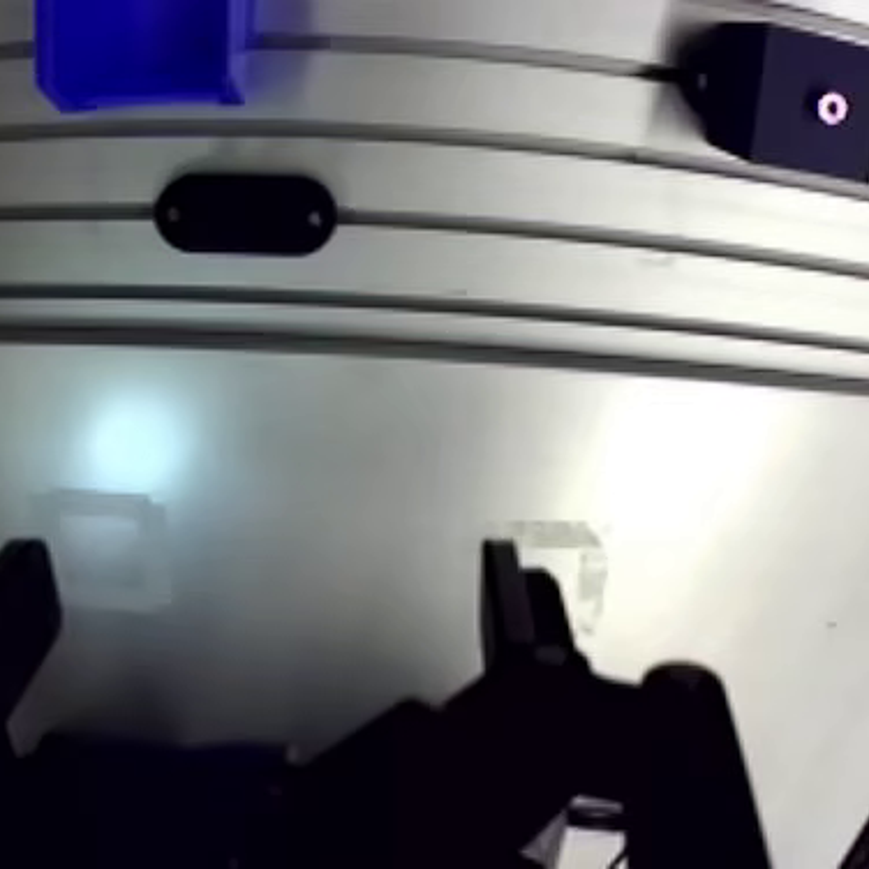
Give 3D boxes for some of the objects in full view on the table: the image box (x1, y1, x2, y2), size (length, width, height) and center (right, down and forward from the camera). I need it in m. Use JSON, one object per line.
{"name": "black oval plate", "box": [155, 173, 337, 257], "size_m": [0.102, 0.041, 0.018], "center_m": [-0.106, -0.124, 0.480]}

